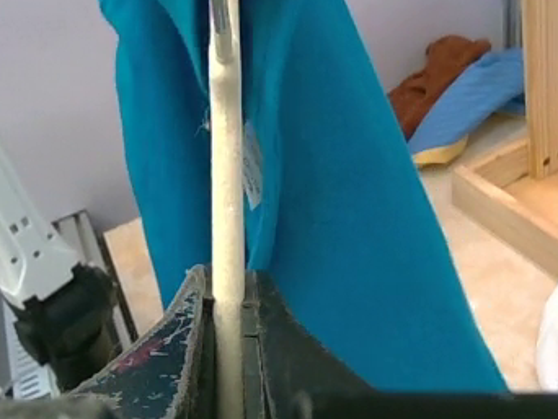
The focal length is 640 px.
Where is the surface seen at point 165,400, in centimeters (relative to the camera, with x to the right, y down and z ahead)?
(-1.4, 2.3, 7.6)

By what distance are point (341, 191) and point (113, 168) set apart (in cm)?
71.9

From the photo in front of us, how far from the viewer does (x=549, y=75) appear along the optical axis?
0.68 metres

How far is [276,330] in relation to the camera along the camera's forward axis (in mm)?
104

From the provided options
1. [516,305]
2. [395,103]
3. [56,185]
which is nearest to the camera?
[516,305]

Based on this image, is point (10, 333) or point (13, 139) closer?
point (10, 333)

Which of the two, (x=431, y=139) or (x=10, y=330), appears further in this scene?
(x=431, y=139)

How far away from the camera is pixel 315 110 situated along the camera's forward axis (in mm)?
191

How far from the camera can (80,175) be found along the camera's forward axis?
33.81 inches

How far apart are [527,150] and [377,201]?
1.962 feet

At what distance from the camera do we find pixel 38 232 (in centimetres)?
50.5

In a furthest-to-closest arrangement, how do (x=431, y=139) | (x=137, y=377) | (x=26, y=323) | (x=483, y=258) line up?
(x=431, y=139) > (x=483, y=258) > (x=26, y=323) > (x=137, y=377)

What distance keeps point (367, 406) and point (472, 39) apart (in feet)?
3.41

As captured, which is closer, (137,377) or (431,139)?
(137,377)

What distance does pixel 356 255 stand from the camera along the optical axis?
205mm

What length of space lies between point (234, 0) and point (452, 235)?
2.022ft

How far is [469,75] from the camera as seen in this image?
81.8 centimetres

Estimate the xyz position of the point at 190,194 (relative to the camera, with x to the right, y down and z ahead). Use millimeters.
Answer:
(-29, -5, 208)

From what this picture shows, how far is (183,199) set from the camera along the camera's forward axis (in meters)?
0.21

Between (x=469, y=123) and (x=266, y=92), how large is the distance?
675 mm

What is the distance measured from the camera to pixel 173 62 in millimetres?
197

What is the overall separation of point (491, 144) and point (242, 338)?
780 millimetres

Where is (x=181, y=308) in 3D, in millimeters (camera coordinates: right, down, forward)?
(-17, 18, 114)
